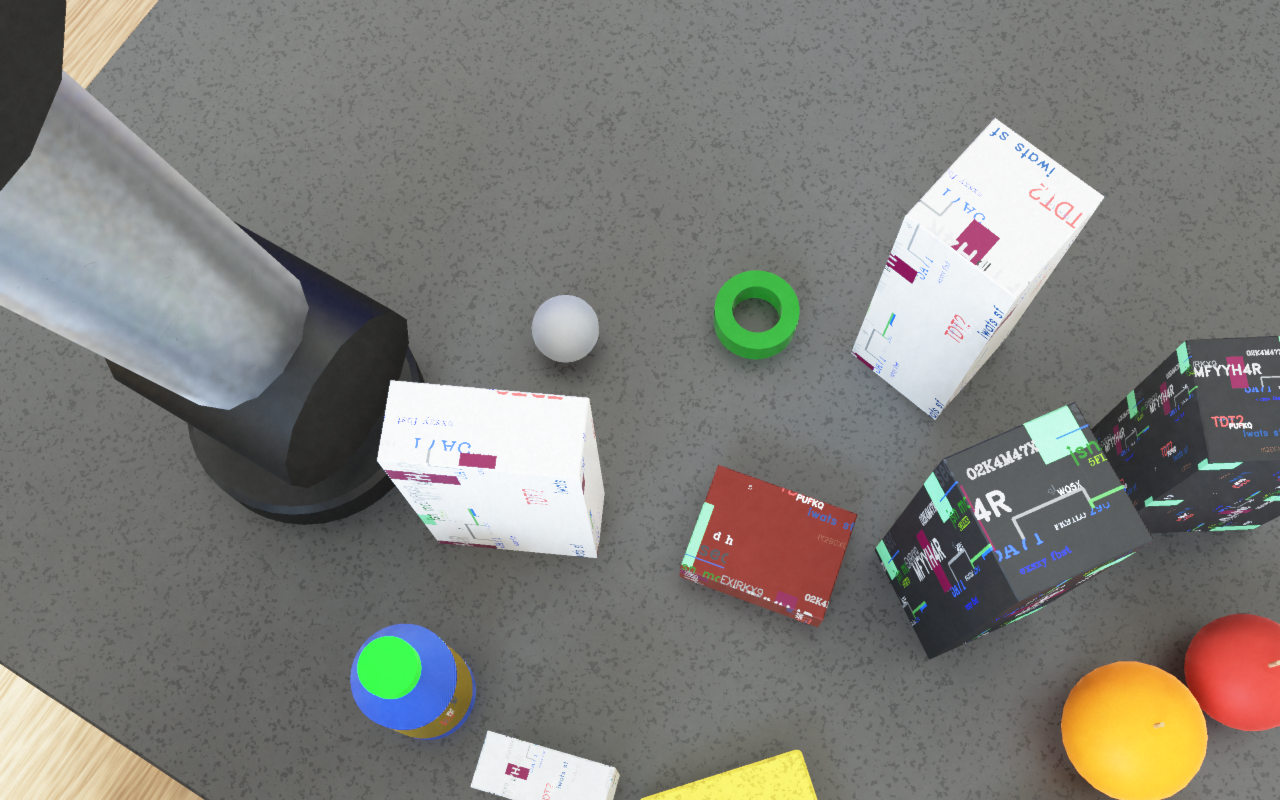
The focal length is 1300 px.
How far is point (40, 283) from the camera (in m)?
0.465
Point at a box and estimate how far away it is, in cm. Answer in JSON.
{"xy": [768, 546], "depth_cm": 77.0}
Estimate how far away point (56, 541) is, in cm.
80.6
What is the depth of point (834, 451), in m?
0.817
